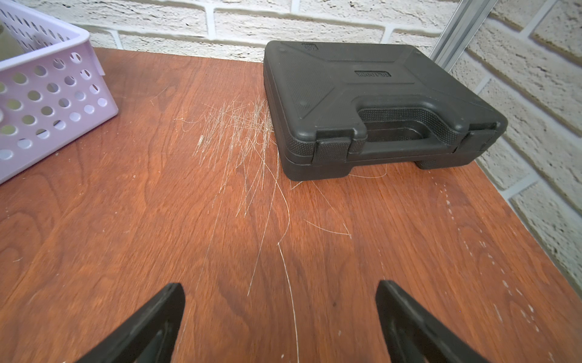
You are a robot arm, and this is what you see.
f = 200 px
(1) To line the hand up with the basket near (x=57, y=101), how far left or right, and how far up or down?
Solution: left: 213 millimeters; up: 64 millimeters
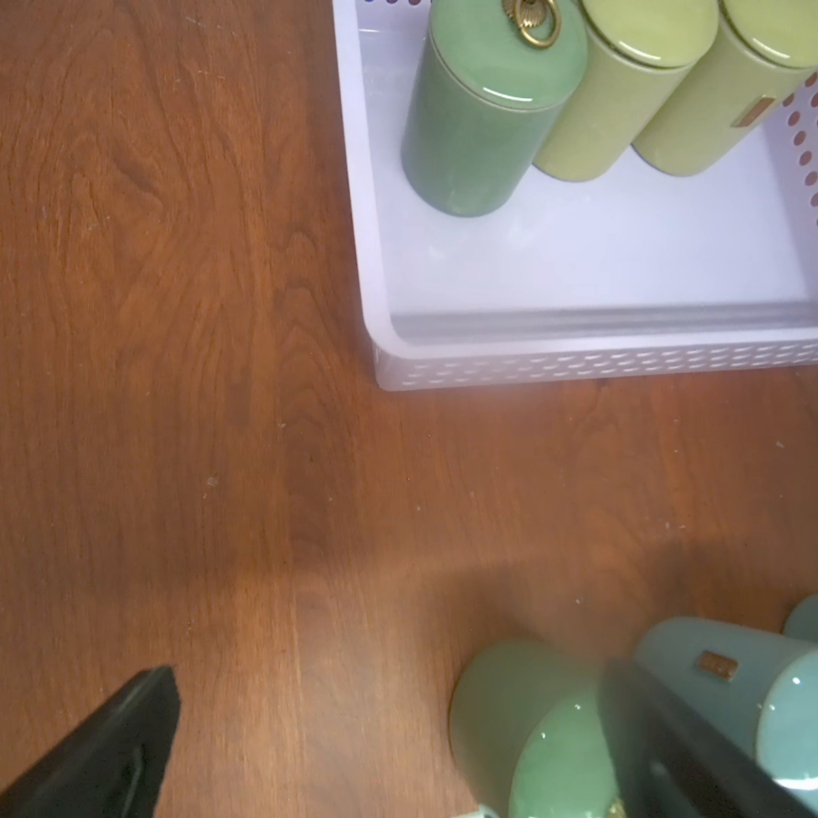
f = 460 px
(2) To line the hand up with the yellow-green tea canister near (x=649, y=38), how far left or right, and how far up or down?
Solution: right: 127 millimeters; up: 143 millimeters
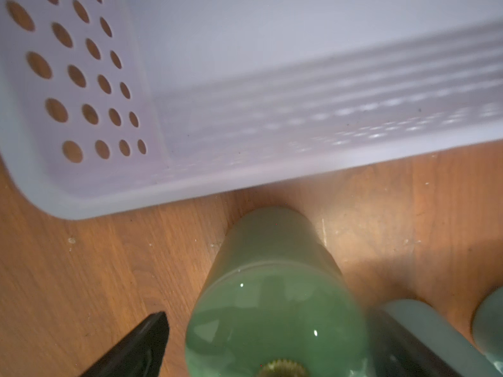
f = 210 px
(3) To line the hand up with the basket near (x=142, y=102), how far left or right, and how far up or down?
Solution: left: 82 millimeters; up: 75 millimeters
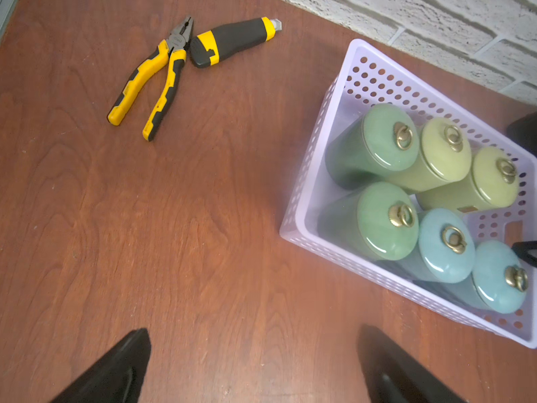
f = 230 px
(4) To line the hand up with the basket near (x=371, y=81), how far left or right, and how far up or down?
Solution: right: 167 millimeters; up: 90 millimeters
